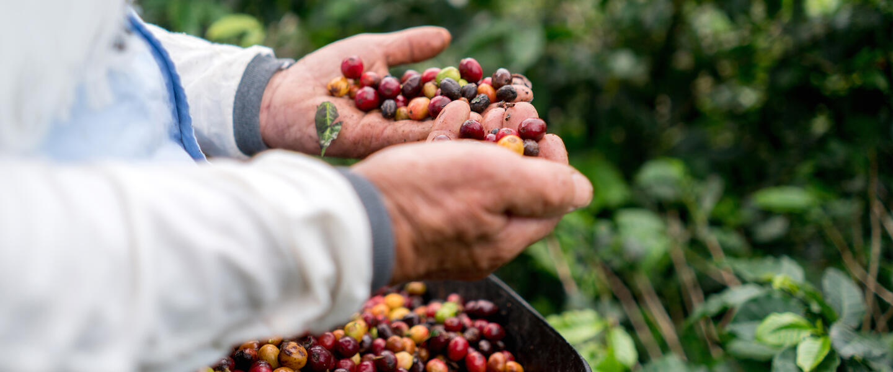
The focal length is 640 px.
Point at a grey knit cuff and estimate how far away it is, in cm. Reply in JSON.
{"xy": [376, 227], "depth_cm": 40.8}
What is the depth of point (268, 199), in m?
0.381
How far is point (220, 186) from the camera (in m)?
0.387
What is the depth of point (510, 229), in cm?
47.2
